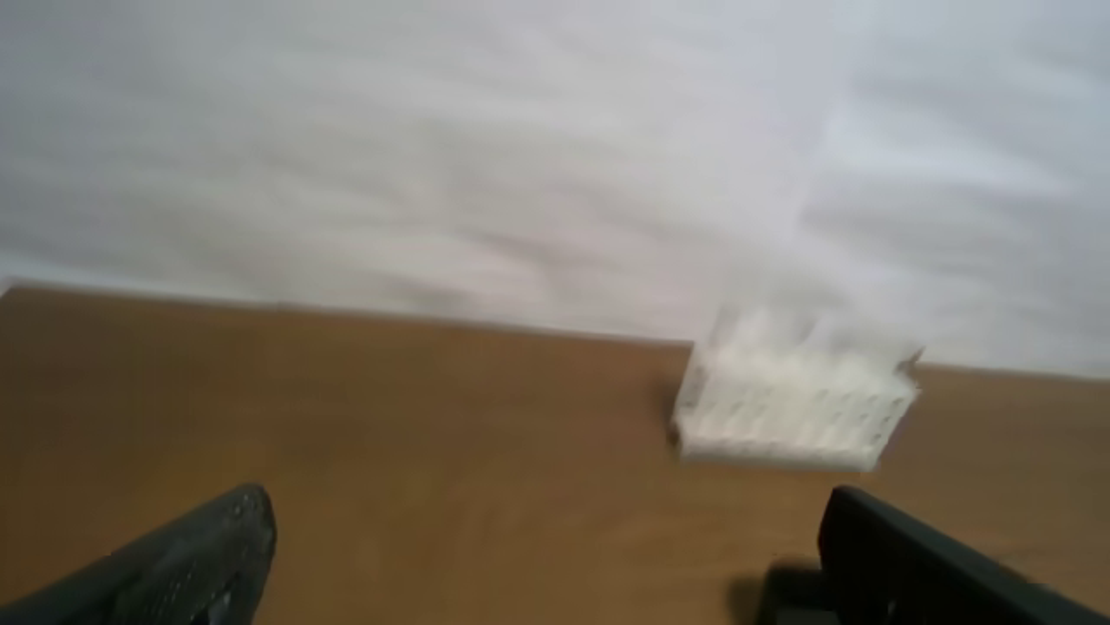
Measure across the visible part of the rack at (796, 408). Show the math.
True size: about 19.2 cm
Opposite edges: (683, 379), (917, 395)
Size in pixels = sqrt((917 - 683)^2 + (395 - 379)^2) = 235 px
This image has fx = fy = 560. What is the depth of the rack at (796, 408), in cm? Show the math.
Depth = focal length * true size / size in pixels = 560 * 19.2 / 235 = 45.8 cm
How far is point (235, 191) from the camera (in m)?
0.55
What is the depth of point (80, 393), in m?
0.48
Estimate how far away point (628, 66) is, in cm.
50.0
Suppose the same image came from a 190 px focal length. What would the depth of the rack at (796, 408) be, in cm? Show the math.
Depth = focal length * true size / size in pixels = 190 * 19.2 / 235 = 15.5 cm
